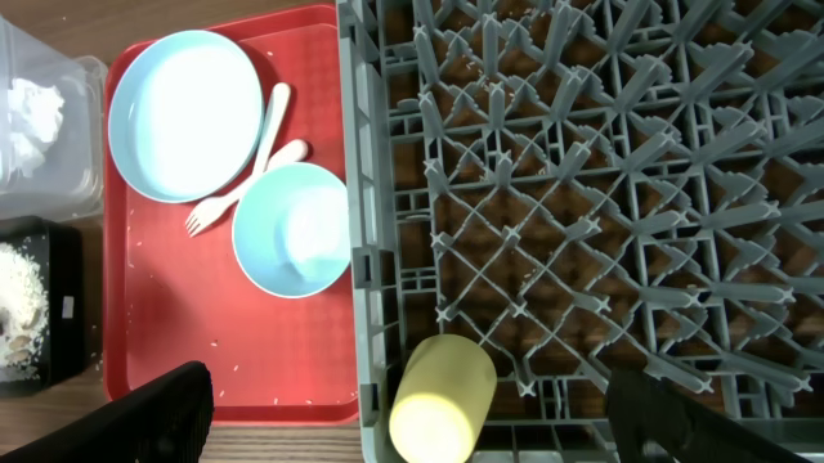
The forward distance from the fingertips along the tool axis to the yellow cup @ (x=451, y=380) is 0.15 m.
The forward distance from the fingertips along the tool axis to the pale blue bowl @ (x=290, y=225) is 0.31 m.
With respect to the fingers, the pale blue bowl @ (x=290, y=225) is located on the left.
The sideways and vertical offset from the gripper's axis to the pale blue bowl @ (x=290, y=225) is 0.12 m to the left and 0.10 m down.
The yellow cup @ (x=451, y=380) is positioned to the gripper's right.
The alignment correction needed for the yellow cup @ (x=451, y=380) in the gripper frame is 0.03 m to the right and 0.14 m down.
